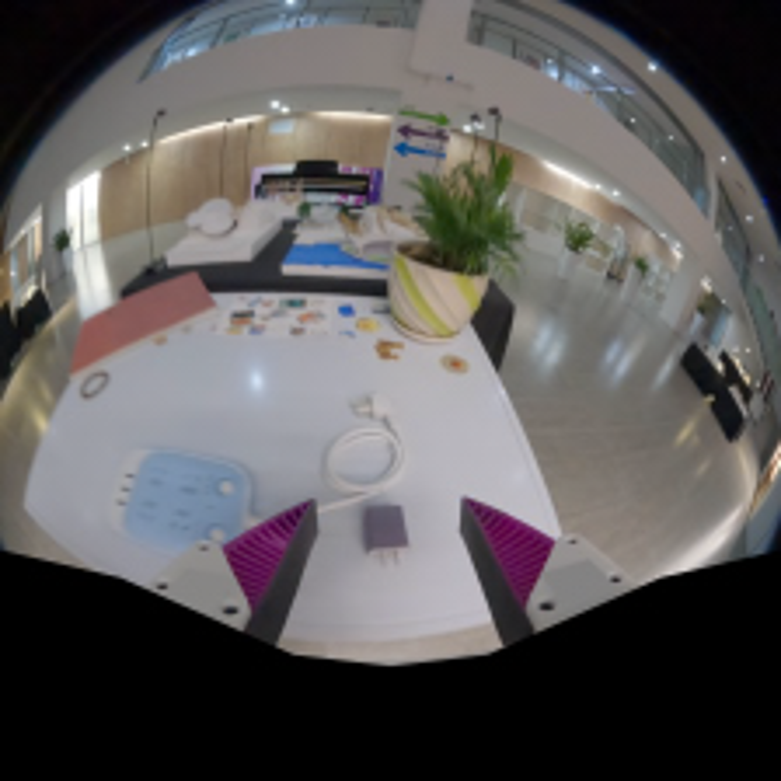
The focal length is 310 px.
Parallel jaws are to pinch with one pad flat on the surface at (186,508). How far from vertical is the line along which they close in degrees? 2°.
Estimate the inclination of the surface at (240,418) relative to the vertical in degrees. 90°.
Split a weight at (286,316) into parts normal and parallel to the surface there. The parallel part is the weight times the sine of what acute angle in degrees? 1°.
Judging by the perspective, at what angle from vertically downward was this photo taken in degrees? 48°.
